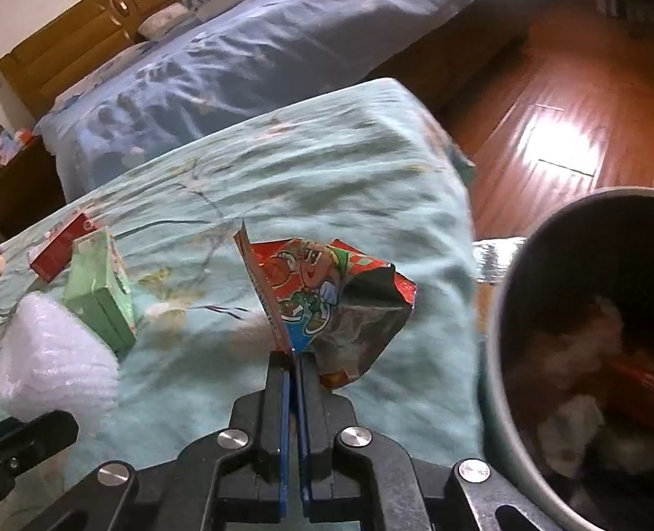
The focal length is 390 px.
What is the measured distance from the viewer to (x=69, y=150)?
1.856 feet

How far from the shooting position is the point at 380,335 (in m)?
0.13

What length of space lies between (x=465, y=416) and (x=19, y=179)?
2.44 meters

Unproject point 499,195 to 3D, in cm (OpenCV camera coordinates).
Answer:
(42.7, -16.8, 87.2)

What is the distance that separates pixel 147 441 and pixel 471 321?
17.3 cm

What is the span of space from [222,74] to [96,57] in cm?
208.1

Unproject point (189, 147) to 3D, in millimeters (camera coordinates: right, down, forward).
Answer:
(-156, -136, 408)

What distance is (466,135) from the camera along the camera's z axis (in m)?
1.06

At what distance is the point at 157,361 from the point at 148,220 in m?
0.17

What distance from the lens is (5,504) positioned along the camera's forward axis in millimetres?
158

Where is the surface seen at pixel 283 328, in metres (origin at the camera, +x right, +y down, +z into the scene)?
(-0.012, 0.019, 0.111)

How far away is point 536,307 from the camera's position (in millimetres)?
206

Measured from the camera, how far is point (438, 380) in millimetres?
146

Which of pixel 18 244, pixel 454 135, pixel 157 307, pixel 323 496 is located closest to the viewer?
pixel 323 496

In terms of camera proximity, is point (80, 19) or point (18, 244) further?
point (80, 19)

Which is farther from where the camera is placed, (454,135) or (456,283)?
(454,135)

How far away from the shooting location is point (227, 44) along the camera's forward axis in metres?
0.61

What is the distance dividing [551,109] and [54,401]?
1.36 m

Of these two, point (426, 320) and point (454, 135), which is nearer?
point (426, 320)

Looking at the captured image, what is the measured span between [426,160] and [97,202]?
399 millimetres

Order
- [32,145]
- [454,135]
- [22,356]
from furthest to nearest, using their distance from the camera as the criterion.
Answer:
1. [32,145]
2. [454,135]
3. [22,356]

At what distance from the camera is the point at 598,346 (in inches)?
8.18

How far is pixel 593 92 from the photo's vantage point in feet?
3.31
